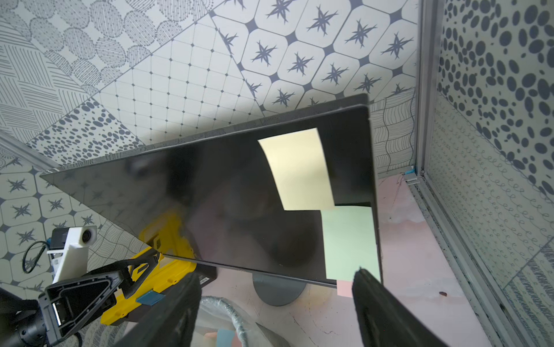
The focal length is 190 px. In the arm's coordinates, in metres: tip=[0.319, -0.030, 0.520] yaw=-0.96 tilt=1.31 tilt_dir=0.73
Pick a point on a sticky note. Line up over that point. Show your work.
Sticky note: at (293, 151)
Going straight down, the gripper lands: below the picture
Offset right in the picture ≈ 0.014 m
Offset up in the picture ≈ 0.094 m
Picture right, in the arm's axes = (cos(yaw), sin(yaw)) = (cos(-0.96), sin(-0.96)) = (0.574, -0.819)
Picture up, in the arm's axes = (-sin(yaw), cos(yaw)) = (0.819, 0.574)
Move = offset right × picture right + offset up × picture up = 0.014 × (0.574, -0.819) + 0.094 × (0.819, 0.574) = (0.085, 0.042) m
Target = tip + move = (0.319, -0.030) + (0.085, 0.042) = (0.404, 0.012) m
Distance to move = √(0.085² + 0.042²) = 0.095 m
Lined up to begin with (within 0.02 m)? 0.095 ≥ 0.02, so no
